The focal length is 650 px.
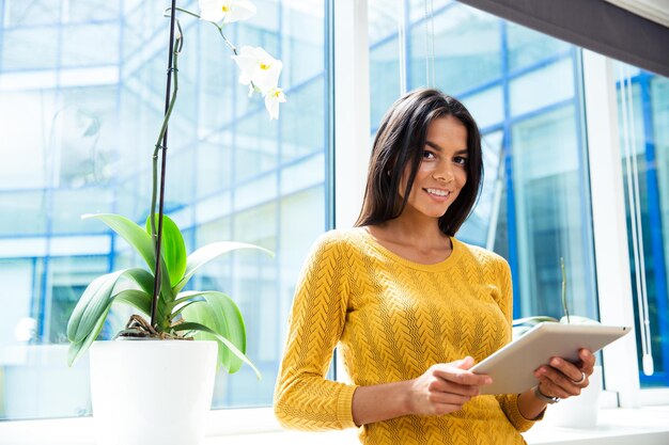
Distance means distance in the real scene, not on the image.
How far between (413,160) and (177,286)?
0.54m

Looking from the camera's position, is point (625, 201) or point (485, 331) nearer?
point (485, 331)

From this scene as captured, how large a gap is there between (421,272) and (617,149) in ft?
5.70

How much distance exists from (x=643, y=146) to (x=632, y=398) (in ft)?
3.73

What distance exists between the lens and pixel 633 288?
2.76 metres

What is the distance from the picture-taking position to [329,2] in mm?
2127

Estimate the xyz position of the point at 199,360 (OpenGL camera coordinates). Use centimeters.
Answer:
(-25, -25, -118)

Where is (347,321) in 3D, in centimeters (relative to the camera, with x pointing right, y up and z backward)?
(3, -20, -129)

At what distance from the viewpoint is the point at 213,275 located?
1.78m

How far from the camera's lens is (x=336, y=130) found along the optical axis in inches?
80.3

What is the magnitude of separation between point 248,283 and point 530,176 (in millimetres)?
1376

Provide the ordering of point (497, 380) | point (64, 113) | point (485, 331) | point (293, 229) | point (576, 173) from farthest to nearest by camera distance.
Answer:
point (576, 173), point (293, 229), point (64, 113), point (485, 331), point (497, 380)

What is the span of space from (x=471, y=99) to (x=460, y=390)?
1.65 metres

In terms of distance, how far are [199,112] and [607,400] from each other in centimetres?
193

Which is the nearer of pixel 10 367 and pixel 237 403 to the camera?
pixel 10 367

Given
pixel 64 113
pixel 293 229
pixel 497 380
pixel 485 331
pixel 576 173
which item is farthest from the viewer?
pixel 576 173

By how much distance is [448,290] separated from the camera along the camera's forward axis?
1.35m

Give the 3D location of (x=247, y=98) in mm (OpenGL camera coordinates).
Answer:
(-257, 366, -1906)

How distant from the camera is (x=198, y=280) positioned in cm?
174

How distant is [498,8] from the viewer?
2.20 meters

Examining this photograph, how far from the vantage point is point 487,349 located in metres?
1.32

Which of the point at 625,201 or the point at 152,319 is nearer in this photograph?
the point at 152,319

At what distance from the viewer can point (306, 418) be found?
3.84ft
